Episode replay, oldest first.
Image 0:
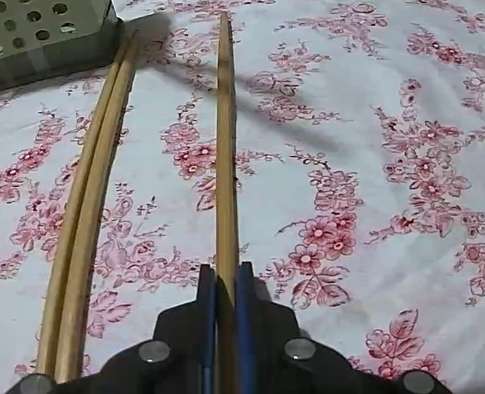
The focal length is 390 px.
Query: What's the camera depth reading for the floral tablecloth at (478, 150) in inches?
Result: 6.2 inches
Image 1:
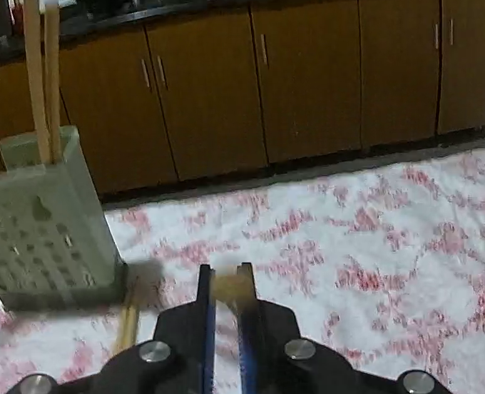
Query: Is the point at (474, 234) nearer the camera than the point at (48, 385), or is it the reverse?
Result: the point at (48, 385)
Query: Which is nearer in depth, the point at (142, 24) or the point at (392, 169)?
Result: the point at (392, 169)
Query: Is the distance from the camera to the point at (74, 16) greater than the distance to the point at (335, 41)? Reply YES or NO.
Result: YES
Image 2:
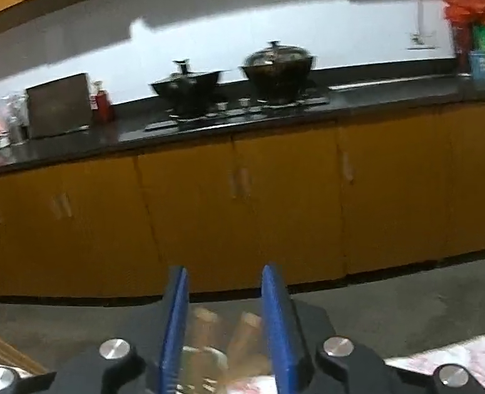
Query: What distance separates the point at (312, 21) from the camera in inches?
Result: 68.1 inches
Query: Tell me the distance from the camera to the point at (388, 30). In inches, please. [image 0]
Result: 8.7 inches
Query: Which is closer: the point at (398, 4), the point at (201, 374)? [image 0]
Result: the point at (201, 374)
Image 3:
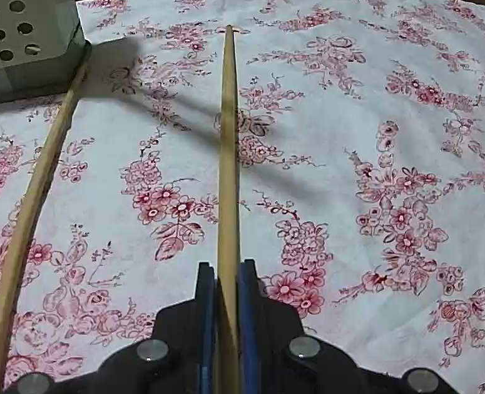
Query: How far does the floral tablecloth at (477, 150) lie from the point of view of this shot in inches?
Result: 7.1 inches
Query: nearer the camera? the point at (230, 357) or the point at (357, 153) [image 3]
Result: the point at (230, 357)
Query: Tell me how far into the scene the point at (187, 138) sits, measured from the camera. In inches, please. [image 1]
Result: 59.3 inches
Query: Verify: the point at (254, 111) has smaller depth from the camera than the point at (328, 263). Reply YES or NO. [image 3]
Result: NO
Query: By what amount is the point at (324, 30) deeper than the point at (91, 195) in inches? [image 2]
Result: 9.7 inches
